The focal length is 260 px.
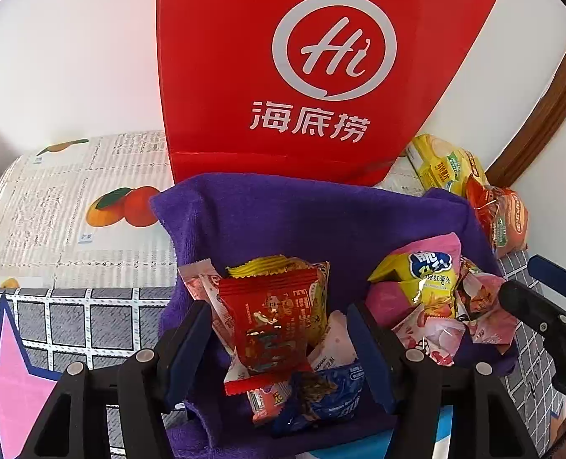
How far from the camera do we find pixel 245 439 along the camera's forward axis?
0.114 metres

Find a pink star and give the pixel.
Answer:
(13, 383)

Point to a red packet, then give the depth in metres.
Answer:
(271, 321), 0.121 metres

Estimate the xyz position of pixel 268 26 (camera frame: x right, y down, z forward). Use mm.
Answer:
(-8, -119, 115)

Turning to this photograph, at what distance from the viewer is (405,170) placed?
1.131 ft

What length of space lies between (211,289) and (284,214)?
10.0 cm

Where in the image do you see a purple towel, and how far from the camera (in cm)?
(309, 217), 22.9 cm

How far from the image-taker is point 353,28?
118 mm

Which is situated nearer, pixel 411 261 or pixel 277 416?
pixel 277 416

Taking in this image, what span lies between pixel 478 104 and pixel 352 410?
0.494 metres

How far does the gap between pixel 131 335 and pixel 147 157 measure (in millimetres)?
192

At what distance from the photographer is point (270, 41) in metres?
0.125

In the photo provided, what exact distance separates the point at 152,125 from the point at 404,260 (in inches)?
12.31

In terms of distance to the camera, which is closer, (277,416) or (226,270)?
(277,416)

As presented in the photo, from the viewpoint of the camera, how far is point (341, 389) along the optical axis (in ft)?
0.442

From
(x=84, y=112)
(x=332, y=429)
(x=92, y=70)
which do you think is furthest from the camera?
(x=84, y=112)

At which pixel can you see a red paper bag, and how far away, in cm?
(313, 67), 14.4 cm

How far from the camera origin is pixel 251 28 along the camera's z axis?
11.5 centimetres

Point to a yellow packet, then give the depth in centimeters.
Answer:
(280, 266), 14.1 centimeters

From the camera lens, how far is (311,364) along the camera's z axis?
5.75 inches

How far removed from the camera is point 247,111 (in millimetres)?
172

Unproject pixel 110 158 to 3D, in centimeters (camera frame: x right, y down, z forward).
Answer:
(-19.8, -8.4, 23.9)

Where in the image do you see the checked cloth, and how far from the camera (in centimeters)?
(76,321), 14.1 centimeters
